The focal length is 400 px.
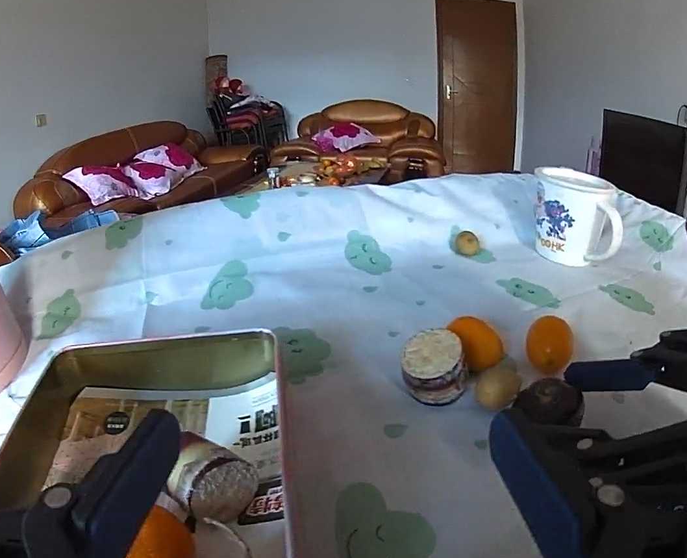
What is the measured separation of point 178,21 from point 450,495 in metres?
4.64

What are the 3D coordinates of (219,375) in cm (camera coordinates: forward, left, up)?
(23.1, 7.7, -5.9)

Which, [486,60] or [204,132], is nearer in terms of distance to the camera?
[486,60]

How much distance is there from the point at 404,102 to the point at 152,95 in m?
2.60

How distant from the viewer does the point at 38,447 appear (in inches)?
6.28

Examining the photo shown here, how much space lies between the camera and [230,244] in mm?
391

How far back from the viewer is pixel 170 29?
127.90 inches

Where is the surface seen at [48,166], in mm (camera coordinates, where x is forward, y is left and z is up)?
(2054, 1972, 793)

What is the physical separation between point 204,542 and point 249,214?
0.33m

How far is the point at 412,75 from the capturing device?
12.587 ft

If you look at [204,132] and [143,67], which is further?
[204,132]

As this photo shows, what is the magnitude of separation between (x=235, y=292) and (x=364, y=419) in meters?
0.19

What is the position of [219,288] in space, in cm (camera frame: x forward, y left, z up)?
(36.0, 11.6, -0.8)

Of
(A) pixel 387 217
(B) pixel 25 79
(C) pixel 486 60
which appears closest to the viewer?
(A) pixel 387 217

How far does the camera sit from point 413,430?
0.21 m

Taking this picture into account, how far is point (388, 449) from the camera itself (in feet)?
0.64

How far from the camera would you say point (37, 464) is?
0.508ft

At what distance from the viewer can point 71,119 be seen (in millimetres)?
2305

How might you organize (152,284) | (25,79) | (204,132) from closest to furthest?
(152,284) → (25,79) → (204,132)

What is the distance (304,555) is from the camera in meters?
0.14

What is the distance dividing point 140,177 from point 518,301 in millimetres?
2598

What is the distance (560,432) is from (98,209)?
222.6 cm

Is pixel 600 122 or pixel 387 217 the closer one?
pixel 387 217
